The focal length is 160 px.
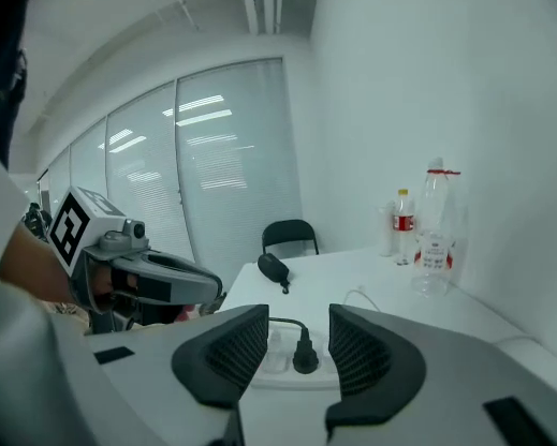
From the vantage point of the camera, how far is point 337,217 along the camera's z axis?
114.2cm

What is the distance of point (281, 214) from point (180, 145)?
1.170 m

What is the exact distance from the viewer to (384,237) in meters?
0.503

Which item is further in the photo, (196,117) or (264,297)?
(196,117)

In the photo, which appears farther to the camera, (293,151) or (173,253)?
(173,253)

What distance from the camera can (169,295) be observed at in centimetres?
13.2

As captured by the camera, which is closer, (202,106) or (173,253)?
(202,106)

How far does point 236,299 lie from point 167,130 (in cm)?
174.7

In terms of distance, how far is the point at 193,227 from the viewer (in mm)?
1497

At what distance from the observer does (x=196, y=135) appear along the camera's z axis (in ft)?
4.412

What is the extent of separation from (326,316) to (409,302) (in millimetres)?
194

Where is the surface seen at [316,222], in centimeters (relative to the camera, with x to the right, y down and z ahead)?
(33.0, -0.5, 139.8)

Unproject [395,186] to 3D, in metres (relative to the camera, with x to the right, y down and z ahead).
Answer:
(0.407, -0.134, 0.475)

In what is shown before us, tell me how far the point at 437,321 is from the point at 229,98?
6.178 feet

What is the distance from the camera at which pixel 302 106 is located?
1231mm

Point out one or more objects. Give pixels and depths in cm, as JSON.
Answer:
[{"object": "plug", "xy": [305, 358], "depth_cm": 17.2}]

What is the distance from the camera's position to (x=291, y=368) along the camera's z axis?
18.3cm

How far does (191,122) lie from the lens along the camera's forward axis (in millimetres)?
1323
